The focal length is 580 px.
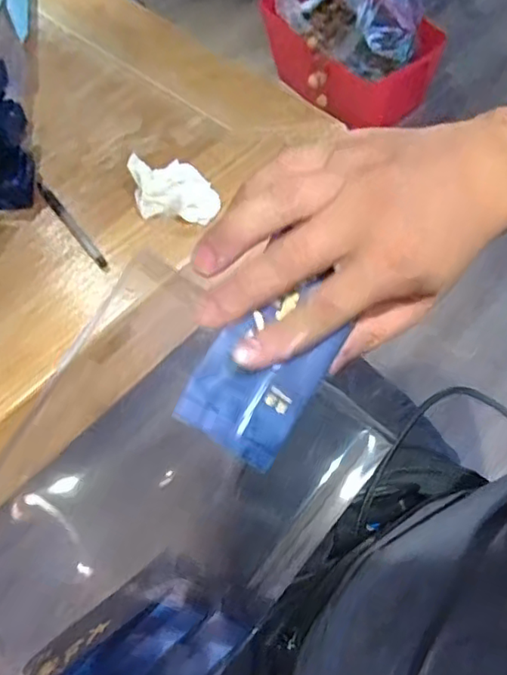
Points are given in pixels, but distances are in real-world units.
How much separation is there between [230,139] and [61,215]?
0.204 m

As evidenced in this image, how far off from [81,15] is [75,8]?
0.016 metres

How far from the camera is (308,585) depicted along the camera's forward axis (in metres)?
0.419

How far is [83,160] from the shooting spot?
2.511ft

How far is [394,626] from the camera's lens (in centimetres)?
31.8

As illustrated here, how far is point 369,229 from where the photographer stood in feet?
0.953

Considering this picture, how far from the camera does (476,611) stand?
0.876 ft

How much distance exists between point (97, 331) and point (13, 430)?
12.3 cm

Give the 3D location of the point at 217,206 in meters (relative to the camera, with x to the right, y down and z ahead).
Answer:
(-0.027, -0.113, 0.687)

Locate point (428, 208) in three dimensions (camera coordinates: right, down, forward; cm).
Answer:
(8.6, -5.4, 29.9)

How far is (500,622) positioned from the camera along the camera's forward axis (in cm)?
24.4

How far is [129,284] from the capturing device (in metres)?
0.647

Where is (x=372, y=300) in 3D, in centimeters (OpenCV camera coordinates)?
(5.9, -1.2, 28.9)

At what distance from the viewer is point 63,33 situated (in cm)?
92.2

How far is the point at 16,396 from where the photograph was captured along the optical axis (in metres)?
0.587
